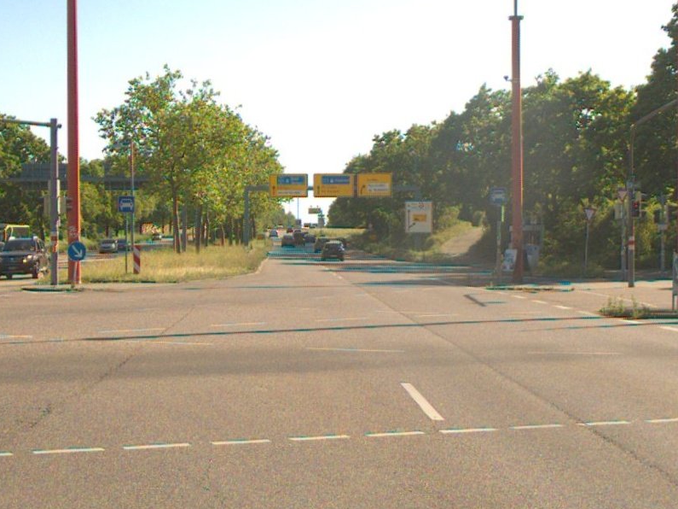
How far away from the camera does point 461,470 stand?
964cm

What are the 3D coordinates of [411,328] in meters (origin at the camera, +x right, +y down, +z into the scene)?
(1.31, 1.28, 25.06)

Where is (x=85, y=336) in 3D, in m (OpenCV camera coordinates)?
(-4.04, 1.26, 21.87)

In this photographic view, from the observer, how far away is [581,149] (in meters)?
75.1

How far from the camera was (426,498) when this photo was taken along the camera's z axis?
8.60 m

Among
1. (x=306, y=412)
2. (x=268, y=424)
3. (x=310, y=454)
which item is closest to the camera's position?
(x=310, y=454)

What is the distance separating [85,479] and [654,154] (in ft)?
201

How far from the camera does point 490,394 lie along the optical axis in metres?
14.4

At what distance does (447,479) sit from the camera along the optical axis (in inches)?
365

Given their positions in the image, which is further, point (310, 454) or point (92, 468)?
point (310, 454)

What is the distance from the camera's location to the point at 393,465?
9.91 meters

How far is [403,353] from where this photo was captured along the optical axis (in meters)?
19.2

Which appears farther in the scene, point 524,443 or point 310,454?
point 524,443

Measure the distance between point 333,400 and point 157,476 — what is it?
4684 mm

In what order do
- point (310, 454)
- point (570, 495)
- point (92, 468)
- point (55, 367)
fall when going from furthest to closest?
point (55, 367)
point (310, 454)
point (92, 468)
point (570, 495)

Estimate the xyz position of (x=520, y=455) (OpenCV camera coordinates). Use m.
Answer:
(1.37, 1.45, 10.52)

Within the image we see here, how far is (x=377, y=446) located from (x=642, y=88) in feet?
199

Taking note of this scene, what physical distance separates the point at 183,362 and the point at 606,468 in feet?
28.0

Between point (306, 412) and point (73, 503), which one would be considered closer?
point (73, 503)

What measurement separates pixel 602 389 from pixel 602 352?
15.3 ft

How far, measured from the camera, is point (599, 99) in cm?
7320

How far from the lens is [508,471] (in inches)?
381

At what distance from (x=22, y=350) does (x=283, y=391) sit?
6348mm
